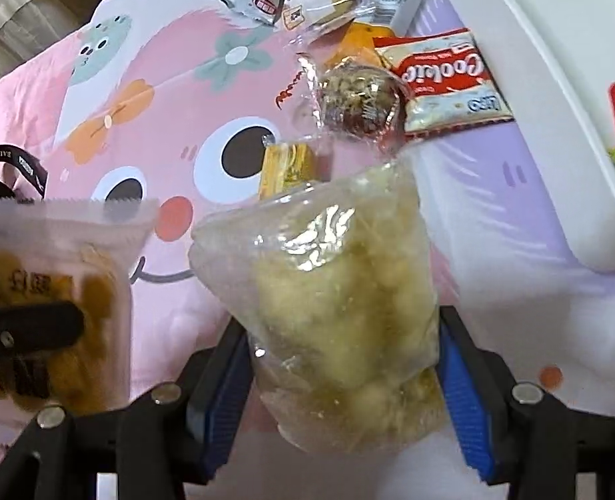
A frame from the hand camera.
Prompt: Which is the more distant of the spot at pixel (557, 305) and the spot at pixel (225, 289)?
Response: the spot at pixel (557, 305)

Prompt: camera to the spot at pixel (160, 233) distance pls
Response: ~10.8 inches

Prompt: What distance separates the spot at pixel (312, 31) from the camera?
Response: ~10.5 inches

Prompt: Distance, the spot at pixel (557, 305) to the spot at pixel (160, 233)?
Response: ~10.0 inches

Prompt: How much extra distance from the camera does the spot at pixel (367, 21) have compared with the spot at pixel (320, 368)?
Response: ~5.7 inches

Prompt: how far away is the spot at pixel (382, 484) from the camera in this shot
Response: ~7.3 inches

Prompt: how far between the spot at pixel (225, 289) and the spot at pixel (320, 368)
Response: ~1.4 inches

